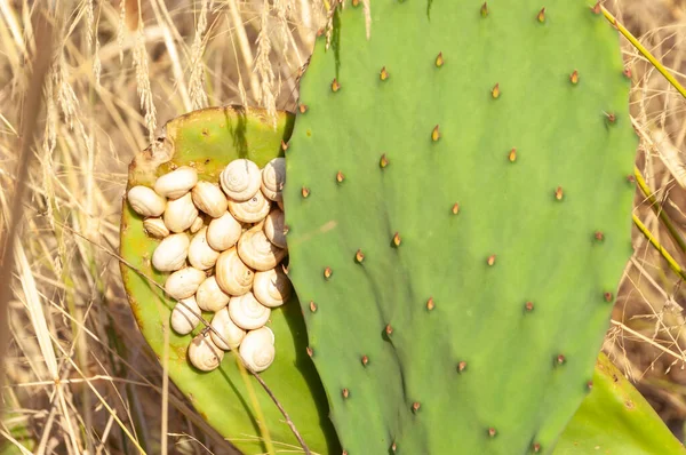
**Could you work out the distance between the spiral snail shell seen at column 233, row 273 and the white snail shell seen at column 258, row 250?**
14 millimetres.

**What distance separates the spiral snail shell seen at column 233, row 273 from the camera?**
522 millimetres.

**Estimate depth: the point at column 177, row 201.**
523 millimetres.

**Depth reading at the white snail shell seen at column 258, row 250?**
521 millimetres.

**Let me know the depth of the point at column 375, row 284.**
500 millimetres.

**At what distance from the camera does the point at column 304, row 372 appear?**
539 millimetres.

